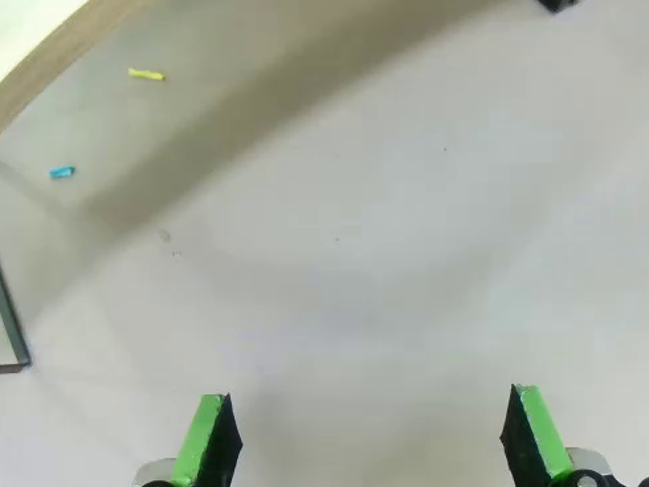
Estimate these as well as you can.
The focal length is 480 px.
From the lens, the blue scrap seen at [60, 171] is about 28.7 centimetres away.
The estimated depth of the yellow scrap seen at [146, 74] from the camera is 28.4 centimetres.
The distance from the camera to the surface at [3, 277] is 28.7 centimetres.
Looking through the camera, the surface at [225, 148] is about 26.3 centimetres away.
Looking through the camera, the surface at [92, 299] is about 26.7 centimetres away.
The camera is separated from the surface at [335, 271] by 24.1 centimetres.
